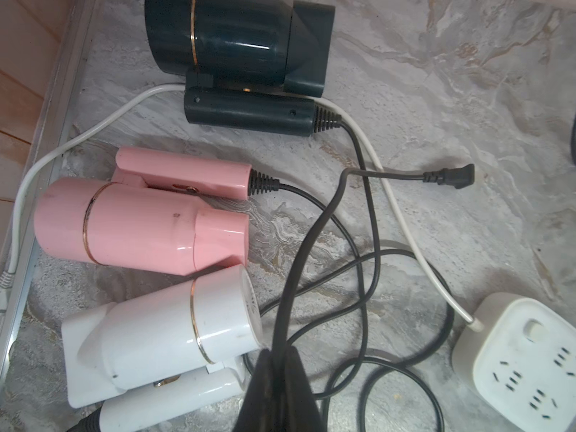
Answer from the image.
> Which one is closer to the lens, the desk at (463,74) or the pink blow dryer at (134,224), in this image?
Should be the pink blow dryer.
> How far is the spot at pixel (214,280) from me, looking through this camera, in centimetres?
Maybe 18.6 centimetres.
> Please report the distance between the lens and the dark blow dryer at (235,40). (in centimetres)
20.2 centimetres.
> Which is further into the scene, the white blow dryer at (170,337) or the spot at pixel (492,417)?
The spot at pixel (492,417) sits farther back.
